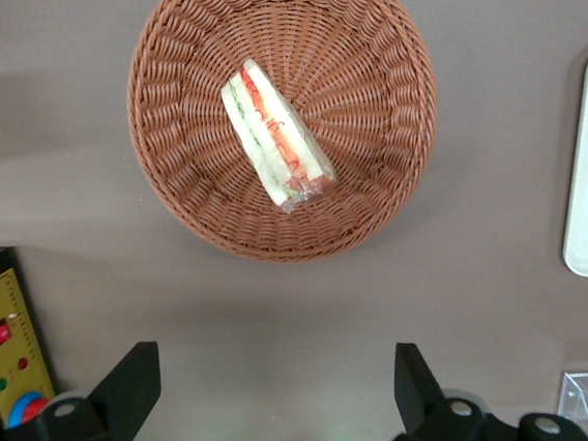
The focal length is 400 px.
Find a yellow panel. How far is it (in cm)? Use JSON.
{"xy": [7, 349], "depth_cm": 47.1}
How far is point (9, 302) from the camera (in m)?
0.478
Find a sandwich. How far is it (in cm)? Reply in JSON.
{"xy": [273, 137], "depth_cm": 34.4}
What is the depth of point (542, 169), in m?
0.444
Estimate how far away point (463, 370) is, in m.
0.540
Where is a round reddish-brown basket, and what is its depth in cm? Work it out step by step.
Pixel: (379, 81)
Endpoints: (128, 113), (436, 113)
Size in pixels = 436 − 128 = 308 px
Real size ≈ 29.1 cm
Depth = focal length × real size / size in pixels = 400 × 29.1 / 308 = 37.8 cm
